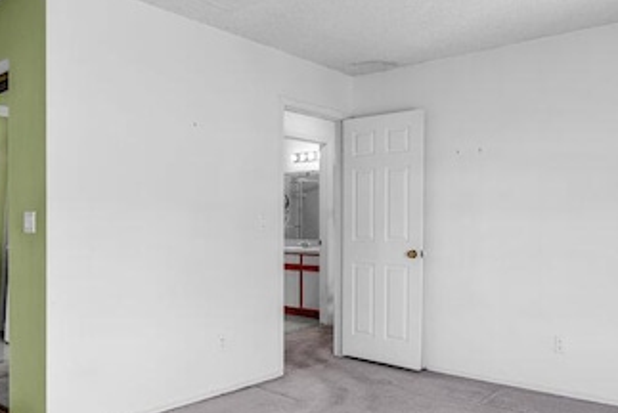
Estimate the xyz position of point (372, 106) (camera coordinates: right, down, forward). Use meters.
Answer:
(0.57, -0.89, 5.19)

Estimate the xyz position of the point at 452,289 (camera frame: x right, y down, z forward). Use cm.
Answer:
(115, 67, 458)

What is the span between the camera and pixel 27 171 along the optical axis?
3.34 meters

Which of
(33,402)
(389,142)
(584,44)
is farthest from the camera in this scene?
(389,142)

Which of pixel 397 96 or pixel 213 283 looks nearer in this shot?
pixel 213 283

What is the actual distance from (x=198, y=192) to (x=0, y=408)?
1803 millimetres

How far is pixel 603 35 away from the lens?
3872 millimetres

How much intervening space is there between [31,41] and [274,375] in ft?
9.18

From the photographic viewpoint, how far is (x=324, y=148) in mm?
7400

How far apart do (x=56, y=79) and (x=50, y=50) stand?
150 mm

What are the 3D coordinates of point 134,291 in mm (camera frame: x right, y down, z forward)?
(-1052, 520, 3544)

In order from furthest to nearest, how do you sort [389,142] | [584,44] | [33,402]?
[389,142] → [584,44] → [33,402]

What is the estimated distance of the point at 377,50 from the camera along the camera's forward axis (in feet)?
14.7

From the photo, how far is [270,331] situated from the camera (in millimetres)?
4447

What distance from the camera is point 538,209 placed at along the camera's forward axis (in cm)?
414

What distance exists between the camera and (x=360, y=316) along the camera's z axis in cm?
506

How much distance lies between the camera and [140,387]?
3.54 metres

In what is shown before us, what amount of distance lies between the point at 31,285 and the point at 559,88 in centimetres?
364

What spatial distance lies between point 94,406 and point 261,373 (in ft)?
4.41

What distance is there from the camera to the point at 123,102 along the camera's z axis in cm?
350

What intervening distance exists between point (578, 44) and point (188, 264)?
3057 millimetres

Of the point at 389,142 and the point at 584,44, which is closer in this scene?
the point at 584,44

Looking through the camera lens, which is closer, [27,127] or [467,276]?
[27,127]
